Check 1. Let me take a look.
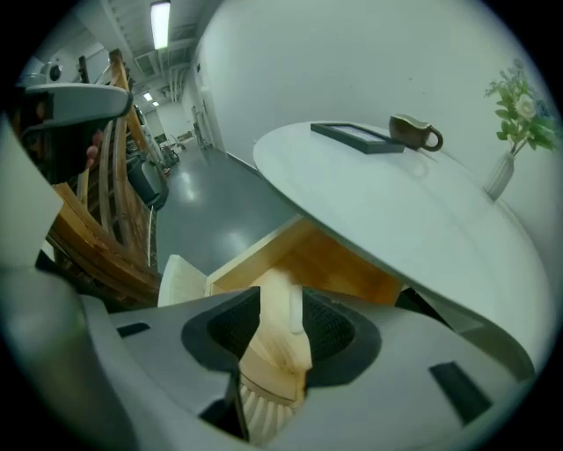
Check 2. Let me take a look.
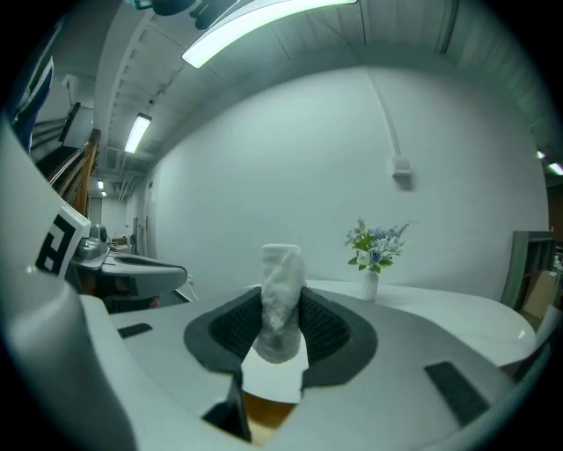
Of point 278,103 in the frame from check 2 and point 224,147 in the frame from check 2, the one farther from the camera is point 224,147 in the frame from check 2.
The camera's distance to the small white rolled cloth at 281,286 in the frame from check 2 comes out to 3.7 inches.
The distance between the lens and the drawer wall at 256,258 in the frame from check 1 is 9.1 inches.
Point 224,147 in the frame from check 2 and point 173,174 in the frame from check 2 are 44.2 inches apart.
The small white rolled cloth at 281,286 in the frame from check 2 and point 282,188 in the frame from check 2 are 29.1 inches apart.
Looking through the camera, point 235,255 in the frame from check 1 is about 37.1 inches away.
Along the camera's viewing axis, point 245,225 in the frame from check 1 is 44.3 inches out.
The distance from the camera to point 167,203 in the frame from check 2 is 60.2 inches.
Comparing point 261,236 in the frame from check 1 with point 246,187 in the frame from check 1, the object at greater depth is point 246,187 in the frame from check 1.
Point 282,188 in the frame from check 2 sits 30.9 inches from the camera.
